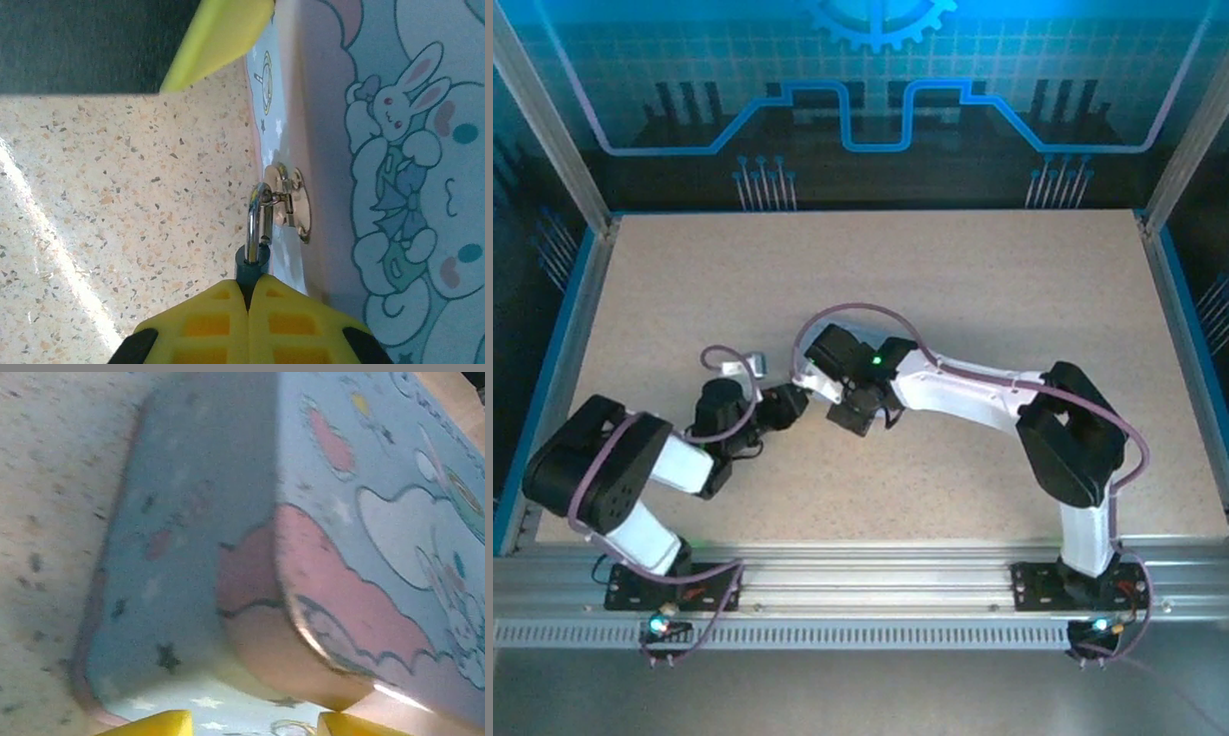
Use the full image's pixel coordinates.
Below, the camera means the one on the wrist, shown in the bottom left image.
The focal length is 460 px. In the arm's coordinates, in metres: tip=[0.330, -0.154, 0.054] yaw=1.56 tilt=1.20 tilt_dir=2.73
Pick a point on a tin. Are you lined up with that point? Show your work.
Tin: at (226, 555)
Where the gripper would land if lowered straight down: (254, 735)
Offset right in the image ~ -0.022 m
Offset up in the image ~ 0.026 m
Image right, in the arm's axes = (cos(yaw), sin(yaw)) = (cos(1.56), sin(1.56)) = (0.011, 1.000)
Image up, in the arm's axes = (-sin(yaw), cos(yaw)) = (-1.000, 0.011)
Move = offset right * image right + offset up * image up = -0.022 * (0.011, 1.000) + 0.026 * (-1.000, 0.011) = (-0.026, -0.022) m
New position = tip + move = (0.330, -0.154) + (-0.026, -0.022) = (0.304, -0.176) m
Length of the move = sqrt((-0.026)**2 + (-0.022)**2) = 0.034 m
Lined up (within 0.02 m)? 0.034 >= 0.02, so no
